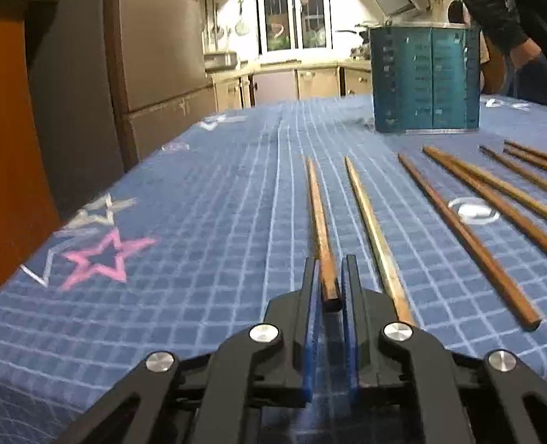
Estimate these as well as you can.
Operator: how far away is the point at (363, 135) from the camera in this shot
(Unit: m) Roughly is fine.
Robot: 0.42m from the camera.
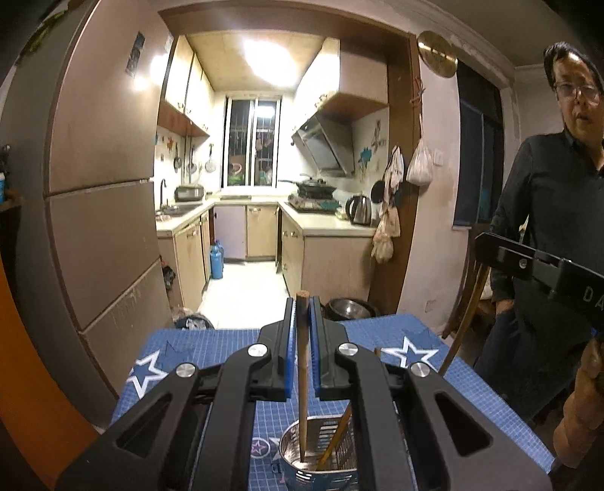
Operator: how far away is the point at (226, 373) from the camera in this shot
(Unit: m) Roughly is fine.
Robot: 0.07m from the camera.
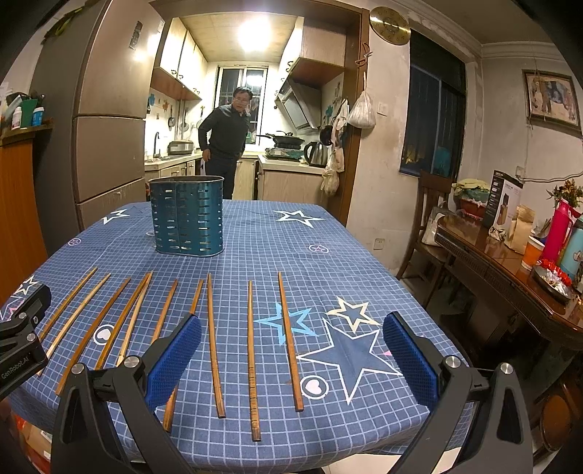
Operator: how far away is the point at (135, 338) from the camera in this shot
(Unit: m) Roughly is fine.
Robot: 0.21m from the camera.
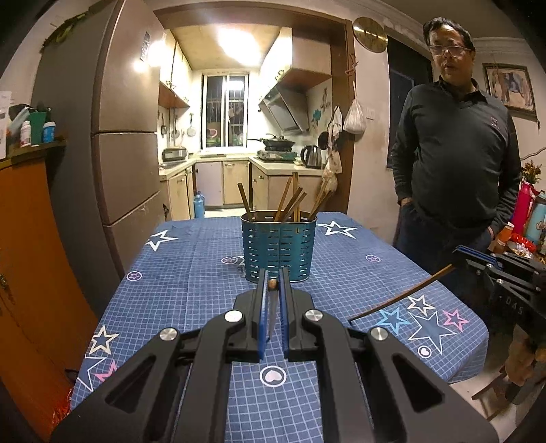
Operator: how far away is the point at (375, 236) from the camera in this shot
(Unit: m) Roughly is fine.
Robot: 0.67m from the camera.
